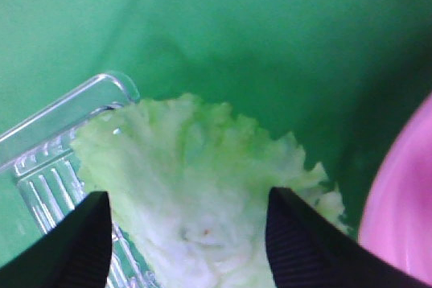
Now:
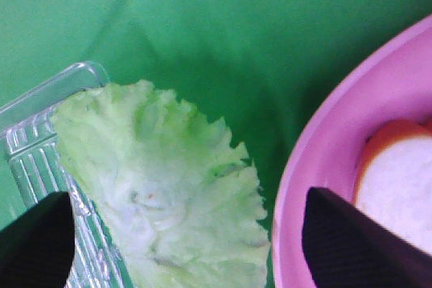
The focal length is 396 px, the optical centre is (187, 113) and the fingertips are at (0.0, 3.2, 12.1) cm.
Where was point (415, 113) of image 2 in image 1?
out of view
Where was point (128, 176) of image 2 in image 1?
[175, 209]
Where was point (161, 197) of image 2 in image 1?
[220, 232]
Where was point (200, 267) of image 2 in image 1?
out of view
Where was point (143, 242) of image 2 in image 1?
[201, 287]
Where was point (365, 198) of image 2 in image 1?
out of view
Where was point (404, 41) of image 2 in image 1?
out of view
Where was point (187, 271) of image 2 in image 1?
out of view
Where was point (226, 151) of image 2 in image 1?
[299, 174]
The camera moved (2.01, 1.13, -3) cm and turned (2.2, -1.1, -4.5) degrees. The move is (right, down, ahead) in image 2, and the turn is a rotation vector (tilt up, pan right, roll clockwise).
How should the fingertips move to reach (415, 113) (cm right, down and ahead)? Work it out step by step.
Same point in image 1: out of view, so can't triangulate
Depth ≈ 15.1 cm
Right of the camera = (x − centre x) × depth / focal length = (415 − 187) × 15.1 / 396 = 8.7 cm
Down from the camera = (y − centre y) × depth / focal length = (113 − 113) × 15.1 / 396 = 0.0 cm
From the fingertips = (right, down, depth) − fingertips = (8.7, 0.0, 15.1) − (0.0, 3.2, 12.1) = (8.7, -3.2, 3.0) cm
Between the fingers? no
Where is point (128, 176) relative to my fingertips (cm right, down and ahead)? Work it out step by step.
Same point in image 1: (175, 209)
Lens distortion: small
Corrected for the turn = (175, 209) rotated by (-2.2, 1.1, 4.5) degrees = (174, 224)
Disparity in y = 224 − 176 = 48 px
Pixels from centre = 224 − 113 = 111 px
Depth = (focal length × move down − pixels from centre × move ahead) / disparity = (396 × 1.13 − 111 × (-3)) / 48 = (447.48 − (-333)) / 48 = 780.48 / 48 = 16.3 cm
Right of the camera = (x − centre x) × depth / focal length = (128 − 187) × 16.3 / 396 = -2.4 cm
Down from the camera = (y − centre y) × depth / focal length = (176 − 113) × 16.3 / 396 = 2.6 cm
From the fingertips = (right, down, depth) − fingertips = (-2.4, 2.6, 16.3) − (0.0, 3.2, 12.1) = (-2.4, -0.6, 4.2) cm
Between the fingers? no
